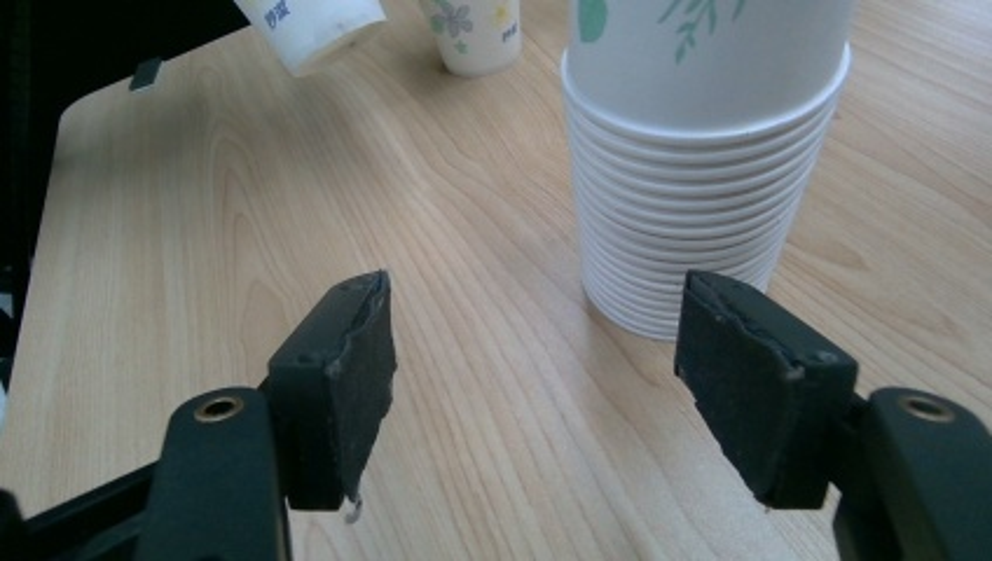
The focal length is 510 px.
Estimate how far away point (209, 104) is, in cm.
37.8
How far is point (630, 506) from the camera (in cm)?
15.8
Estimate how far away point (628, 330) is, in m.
0.195
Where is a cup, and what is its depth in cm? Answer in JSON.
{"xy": [473, 24], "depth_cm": 29.7}
